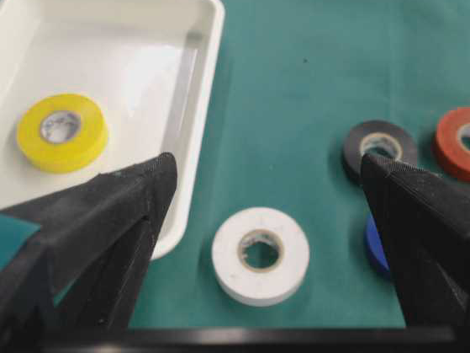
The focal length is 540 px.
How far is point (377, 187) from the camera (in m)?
0.147
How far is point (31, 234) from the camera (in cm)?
9.7
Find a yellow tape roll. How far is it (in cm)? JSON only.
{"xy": [62, 134], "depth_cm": 47.6}
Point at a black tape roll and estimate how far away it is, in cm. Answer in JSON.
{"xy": [382, 137], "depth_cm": 48.5}
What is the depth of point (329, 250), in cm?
43.9
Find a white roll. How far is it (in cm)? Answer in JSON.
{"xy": [258, 287], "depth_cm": 40.3}
